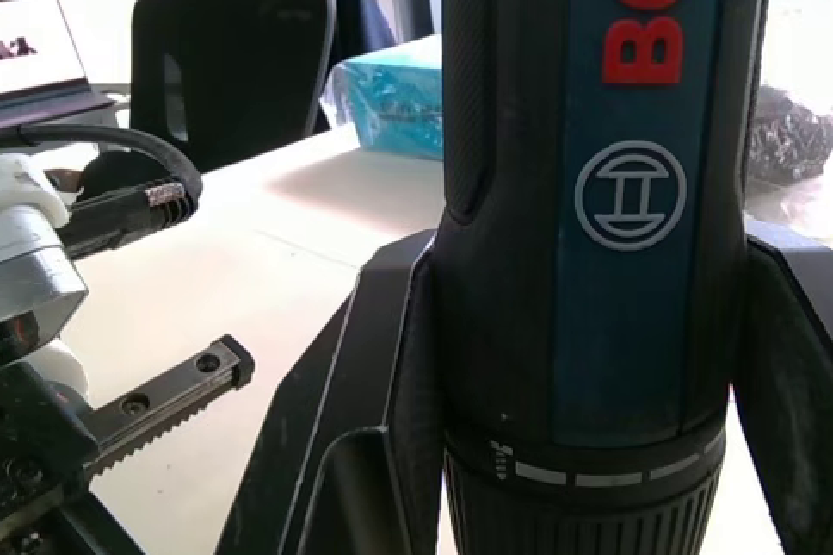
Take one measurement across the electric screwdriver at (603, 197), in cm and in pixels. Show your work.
Actual size ~ 3.2 cm
Edges: (446, 194), (740, 201)
Size in the image = sqrt((740 - 446)**2 + (201 - 194)**2) = 294 px
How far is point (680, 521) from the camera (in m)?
0.08
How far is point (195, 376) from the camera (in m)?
0.17
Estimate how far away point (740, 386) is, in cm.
8.2
